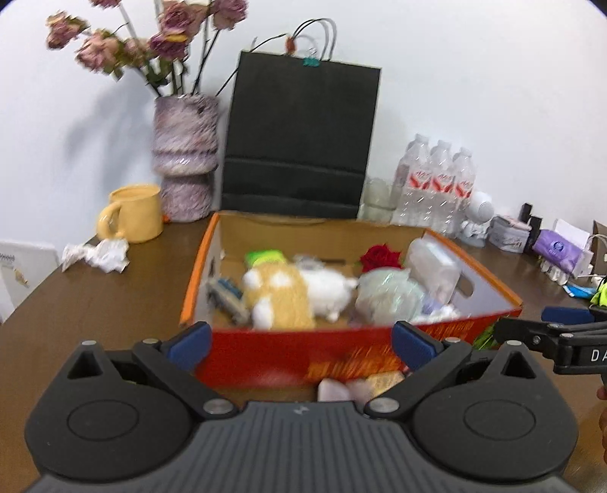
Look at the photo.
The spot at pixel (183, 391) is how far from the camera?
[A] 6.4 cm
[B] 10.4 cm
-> [A] 6.4 cm
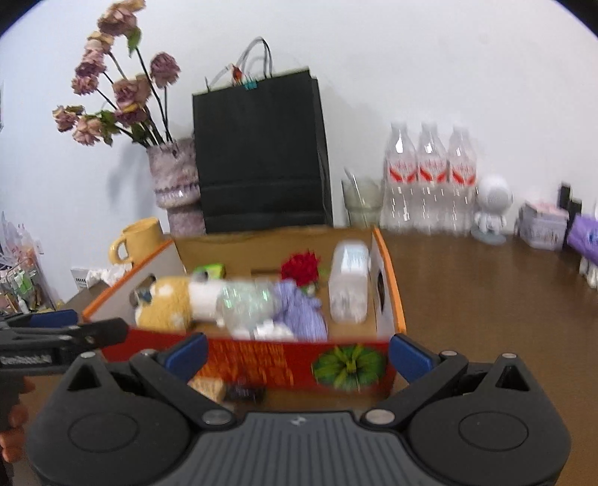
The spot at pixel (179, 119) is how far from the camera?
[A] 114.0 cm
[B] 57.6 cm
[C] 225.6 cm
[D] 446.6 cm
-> [B] 57.6 cm
